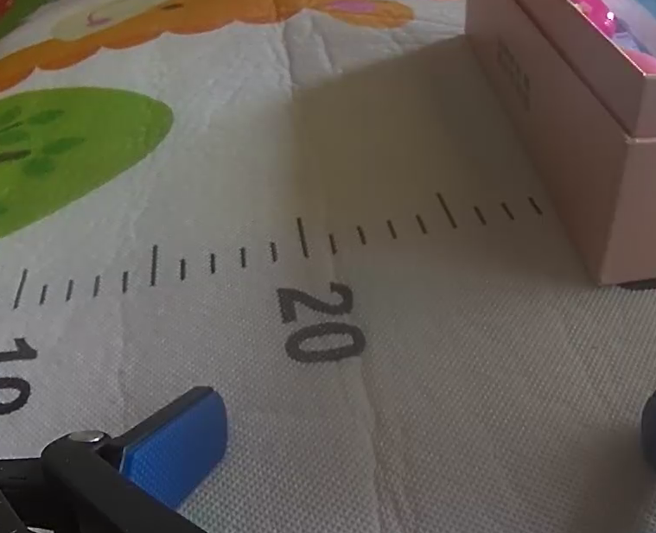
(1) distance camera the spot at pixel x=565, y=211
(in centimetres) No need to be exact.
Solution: The camera is 20 centimetres from the spot at pixel x=565, y=211.
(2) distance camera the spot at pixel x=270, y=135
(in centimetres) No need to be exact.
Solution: Close to 27 centimetres.
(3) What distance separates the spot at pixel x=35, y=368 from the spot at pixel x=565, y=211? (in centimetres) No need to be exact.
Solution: About 18 centimetres apart.
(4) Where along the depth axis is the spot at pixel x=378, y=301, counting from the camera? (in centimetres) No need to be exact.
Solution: I'd estimate 19 centimetres.
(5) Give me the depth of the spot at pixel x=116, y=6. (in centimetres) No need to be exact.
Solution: Roughly 45 centimetres from the viewpoint.
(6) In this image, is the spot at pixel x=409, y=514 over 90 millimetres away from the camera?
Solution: Yes.
